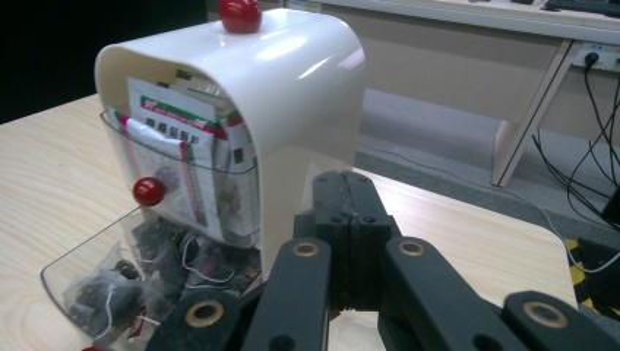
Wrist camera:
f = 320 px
please estimate depth for the white round-topped dispenser at [300, 94]
Use inches. Answer: 7.1
Does the point at [516, 106] or the point at [258, 182] sit farther from the camera? Answer: point at [516, 106]
Identify whichever of the point at [326, 164] and the red knob at [149, 192] lies farther from the camera. Answer: point at [326, 164]
How far into the scene is the point at [496, 40], counting from the camera, in inches? Answer: 47.3
Identify whichever of the point at [592, 101] and the point at [284, 201] lies farther from the camera. Answer: point at [592, 101]
